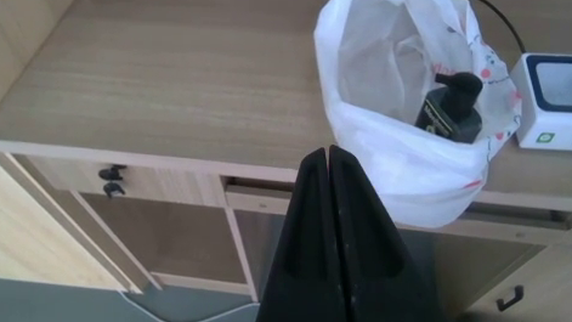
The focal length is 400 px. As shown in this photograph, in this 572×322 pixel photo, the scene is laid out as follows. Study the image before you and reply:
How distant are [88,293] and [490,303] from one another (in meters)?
1.04

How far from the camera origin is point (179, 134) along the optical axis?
52.2 cm

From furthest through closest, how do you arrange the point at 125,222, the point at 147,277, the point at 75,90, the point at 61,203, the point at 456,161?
the point at 147,277
the point at 125,222
the point at 61,203
the point at 75,90
the point at 456,161

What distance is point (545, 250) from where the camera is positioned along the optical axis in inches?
24.47

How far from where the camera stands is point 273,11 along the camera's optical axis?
69.1 centimetres

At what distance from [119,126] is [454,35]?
0.47m

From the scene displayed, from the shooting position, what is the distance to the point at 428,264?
114.4cm

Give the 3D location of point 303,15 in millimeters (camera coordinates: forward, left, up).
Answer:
(684, -28, 246)

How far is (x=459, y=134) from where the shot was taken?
0.41 metres

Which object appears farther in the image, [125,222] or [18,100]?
[125,222]

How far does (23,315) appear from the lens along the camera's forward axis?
3.544 feet

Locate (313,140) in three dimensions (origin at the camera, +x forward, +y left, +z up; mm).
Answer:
(521, -35, 27)

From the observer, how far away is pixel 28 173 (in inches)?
24.25

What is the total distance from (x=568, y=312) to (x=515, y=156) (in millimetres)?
574

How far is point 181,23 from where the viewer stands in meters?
0.66

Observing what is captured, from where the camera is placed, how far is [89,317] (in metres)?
1.07

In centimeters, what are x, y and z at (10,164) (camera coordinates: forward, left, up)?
(58.7, 40.8, -0.6)

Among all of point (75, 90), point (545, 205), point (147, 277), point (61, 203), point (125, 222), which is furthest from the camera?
point (147, 277)

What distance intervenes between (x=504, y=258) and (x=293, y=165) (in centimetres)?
49.5

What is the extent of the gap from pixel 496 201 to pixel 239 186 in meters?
0.34

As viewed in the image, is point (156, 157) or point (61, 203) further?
point (61, 203)

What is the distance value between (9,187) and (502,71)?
2.417ft
